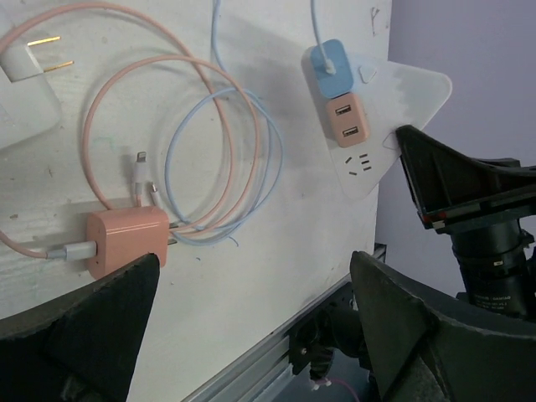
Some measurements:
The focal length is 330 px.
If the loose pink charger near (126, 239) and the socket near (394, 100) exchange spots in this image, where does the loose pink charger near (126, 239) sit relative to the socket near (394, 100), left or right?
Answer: Right
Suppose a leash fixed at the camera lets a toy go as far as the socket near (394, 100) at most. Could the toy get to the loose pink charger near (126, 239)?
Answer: Yes
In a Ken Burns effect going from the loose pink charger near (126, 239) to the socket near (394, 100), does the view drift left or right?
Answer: Right
